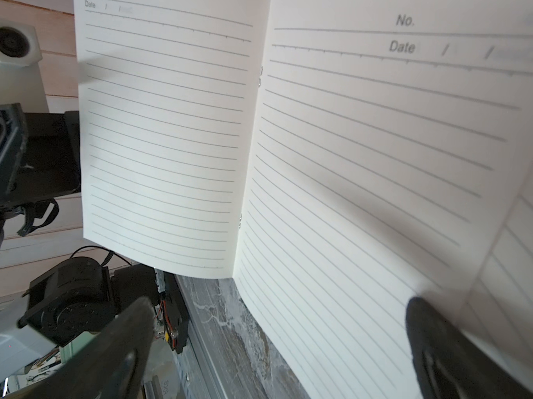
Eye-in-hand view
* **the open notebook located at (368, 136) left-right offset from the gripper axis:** right by 3.5 cm
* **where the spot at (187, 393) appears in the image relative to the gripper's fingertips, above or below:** below
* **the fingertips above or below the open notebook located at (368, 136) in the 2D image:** below
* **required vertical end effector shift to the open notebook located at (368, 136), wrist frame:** up by 4.8 cm
